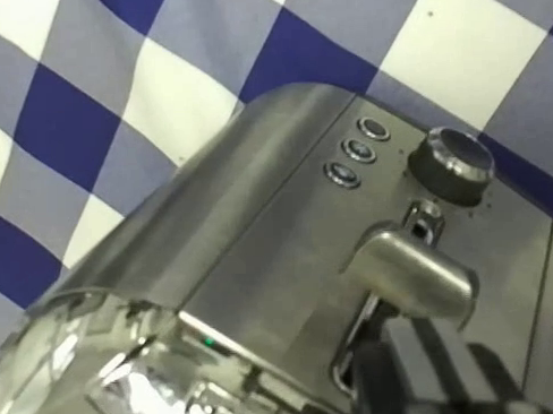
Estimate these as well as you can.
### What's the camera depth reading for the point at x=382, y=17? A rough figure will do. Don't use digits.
thirty-two centimetres

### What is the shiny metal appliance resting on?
A checked cloth

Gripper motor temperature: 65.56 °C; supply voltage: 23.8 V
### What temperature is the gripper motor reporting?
The gripper motor is reporting 65.56 °C.

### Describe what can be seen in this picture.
A silver metal appliance that looks like a toaster sits on a blue, grey and white checked cloth. Its control panel has three small round buttons, a round knob and a lever in a slot. Part of a striped dark and grey object, probably the gripper, shows at the bottom edge.

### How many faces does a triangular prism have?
Five faces

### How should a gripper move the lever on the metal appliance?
Slide it gently along its slot

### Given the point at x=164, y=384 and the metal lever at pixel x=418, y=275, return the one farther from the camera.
the metal lever at pixel x=418, y=275

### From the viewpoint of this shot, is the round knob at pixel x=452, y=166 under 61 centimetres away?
yep

